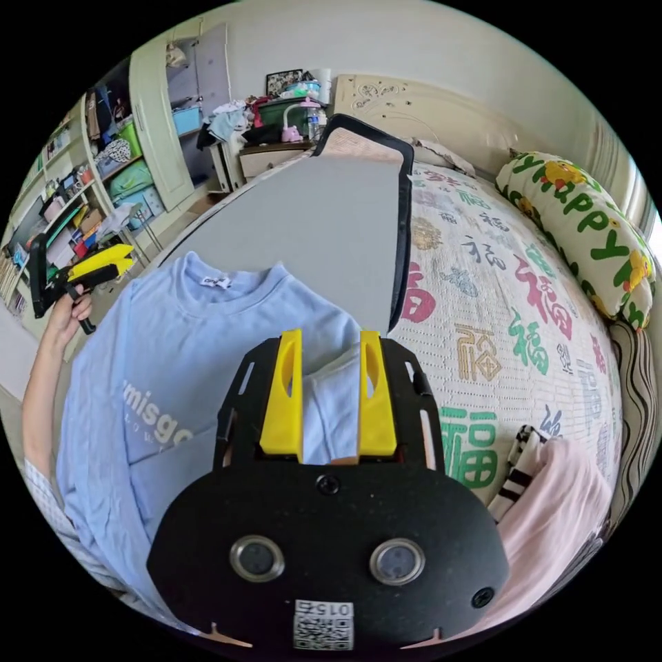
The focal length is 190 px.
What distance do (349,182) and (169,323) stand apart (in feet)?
1.862

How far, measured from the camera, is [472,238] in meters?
0.334

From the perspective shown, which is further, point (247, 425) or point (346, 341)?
point (346, 341)

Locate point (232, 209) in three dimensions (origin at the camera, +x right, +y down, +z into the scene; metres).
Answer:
(-0.241, -0.307, 0.384)

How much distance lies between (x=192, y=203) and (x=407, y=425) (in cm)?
237.2

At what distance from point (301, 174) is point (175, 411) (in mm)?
720

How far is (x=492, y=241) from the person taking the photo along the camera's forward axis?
0.338 m

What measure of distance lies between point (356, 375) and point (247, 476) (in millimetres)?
129

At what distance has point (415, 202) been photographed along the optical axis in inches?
16.59

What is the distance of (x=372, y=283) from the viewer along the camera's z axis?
0.247 metres

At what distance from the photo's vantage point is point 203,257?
0.283 m

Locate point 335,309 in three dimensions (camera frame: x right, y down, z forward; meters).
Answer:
(0.006, -0.026, 0.206)

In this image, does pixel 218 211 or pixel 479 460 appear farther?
pixel 218 211

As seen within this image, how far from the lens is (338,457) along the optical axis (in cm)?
13.7

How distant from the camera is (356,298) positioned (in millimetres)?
233

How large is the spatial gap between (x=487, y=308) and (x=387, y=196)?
1.213 feet

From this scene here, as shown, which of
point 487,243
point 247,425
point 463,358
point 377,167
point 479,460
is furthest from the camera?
point 377,167

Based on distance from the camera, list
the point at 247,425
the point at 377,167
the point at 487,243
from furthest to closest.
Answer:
1. the point at 377,167
2. the point at 487,243
3. the point at 247,425

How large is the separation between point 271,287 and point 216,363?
0.107m

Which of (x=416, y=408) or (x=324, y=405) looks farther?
(x=324, y=405)

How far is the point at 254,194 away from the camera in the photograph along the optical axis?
0.432 metres

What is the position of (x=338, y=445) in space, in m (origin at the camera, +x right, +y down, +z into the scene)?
(0.007, 0.091, 0.141)

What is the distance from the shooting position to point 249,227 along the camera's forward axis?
0.326 meters
